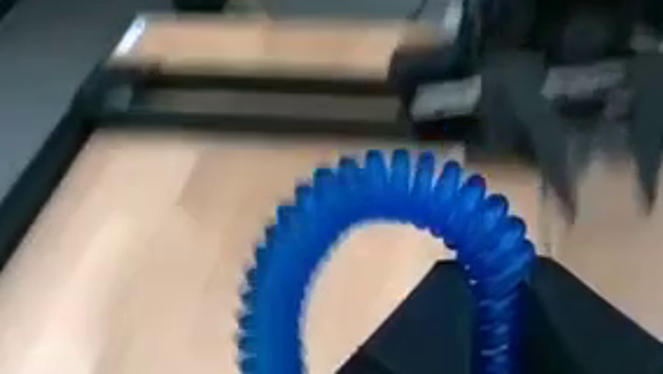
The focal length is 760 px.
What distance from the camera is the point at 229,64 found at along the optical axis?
69.3 centimetres

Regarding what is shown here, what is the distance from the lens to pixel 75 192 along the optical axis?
1.988ft

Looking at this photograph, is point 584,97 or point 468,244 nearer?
point 468,244

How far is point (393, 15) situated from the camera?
230.1cm

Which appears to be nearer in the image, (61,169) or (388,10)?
(61,169)

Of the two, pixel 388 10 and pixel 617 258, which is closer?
pixel 617 258

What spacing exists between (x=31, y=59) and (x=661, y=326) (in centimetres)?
222.6

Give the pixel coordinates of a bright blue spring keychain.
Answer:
(370,244)

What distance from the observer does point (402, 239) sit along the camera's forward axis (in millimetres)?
532

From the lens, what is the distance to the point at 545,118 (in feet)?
1.112

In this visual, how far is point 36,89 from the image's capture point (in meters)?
2.220

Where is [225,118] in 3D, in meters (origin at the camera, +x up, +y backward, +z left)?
(0.057, -0.636, 0.085)

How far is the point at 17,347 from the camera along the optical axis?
50.2 centimetres

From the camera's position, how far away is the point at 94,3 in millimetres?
2538

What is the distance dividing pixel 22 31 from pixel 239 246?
2.191 m

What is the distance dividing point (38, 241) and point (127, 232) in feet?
0.209

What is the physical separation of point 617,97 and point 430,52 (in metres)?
0.095

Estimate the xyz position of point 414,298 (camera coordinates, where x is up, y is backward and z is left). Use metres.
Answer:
(-0.013, -0.089, -0.010)
